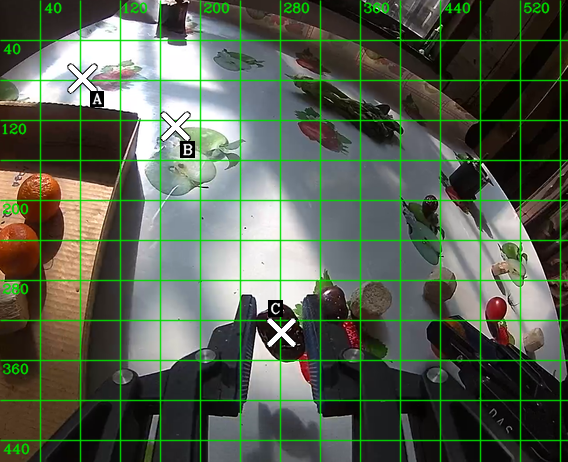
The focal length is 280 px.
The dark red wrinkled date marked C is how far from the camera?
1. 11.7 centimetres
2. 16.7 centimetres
1
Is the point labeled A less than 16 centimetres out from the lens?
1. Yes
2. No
2
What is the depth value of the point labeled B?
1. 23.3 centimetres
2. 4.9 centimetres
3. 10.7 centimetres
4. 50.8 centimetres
1
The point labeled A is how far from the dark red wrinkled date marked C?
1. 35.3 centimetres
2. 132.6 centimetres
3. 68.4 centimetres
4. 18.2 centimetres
1
